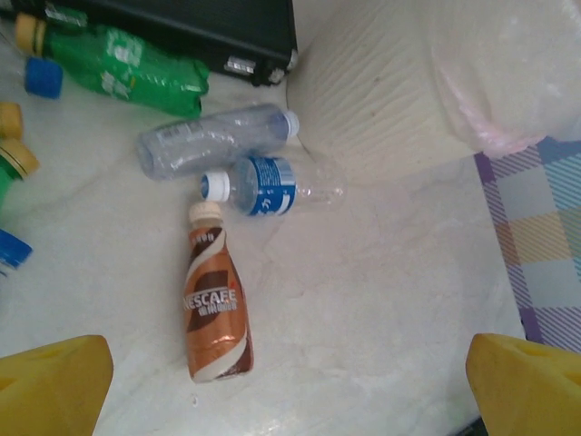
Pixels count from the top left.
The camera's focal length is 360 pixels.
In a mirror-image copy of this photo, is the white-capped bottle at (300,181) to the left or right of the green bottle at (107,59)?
left

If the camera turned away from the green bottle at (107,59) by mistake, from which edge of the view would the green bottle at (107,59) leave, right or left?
left

